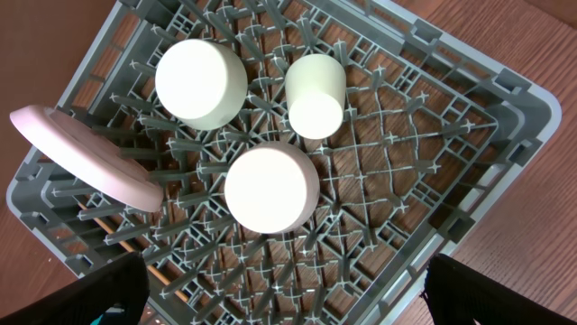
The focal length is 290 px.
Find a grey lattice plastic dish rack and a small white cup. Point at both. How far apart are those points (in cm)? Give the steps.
Grey lattice plastic dish rack: at (347, 267), depth ~ 37.8 cm
Small white cup: at (201, 81), depth ~ 35.5 cm
Offset across the image ~ 29.7 cm
Depth offset = 37.8 - 35.5 = 2.3 cm
Distance = sqrt(offset across the image**2 + depth offset**2) = sqrt(29.7**2 + 2.3**2) = 29.8 cm
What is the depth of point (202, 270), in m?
0.438
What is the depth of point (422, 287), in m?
0.293
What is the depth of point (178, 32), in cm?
44.8
